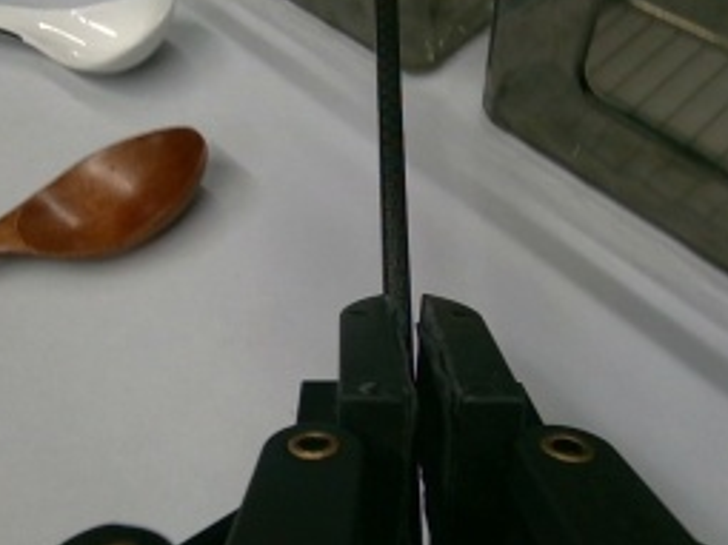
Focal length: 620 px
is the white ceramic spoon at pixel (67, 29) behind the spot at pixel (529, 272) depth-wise yes
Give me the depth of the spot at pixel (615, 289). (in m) approximately 0.177 m
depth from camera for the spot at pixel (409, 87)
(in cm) approximately 22.5 cm
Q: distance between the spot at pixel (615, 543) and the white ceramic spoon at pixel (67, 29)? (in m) approximately 0.260 m
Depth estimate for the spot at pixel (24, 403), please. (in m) approximately 0.173 m
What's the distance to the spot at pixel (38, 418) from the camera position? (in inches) approximately 6.7 in
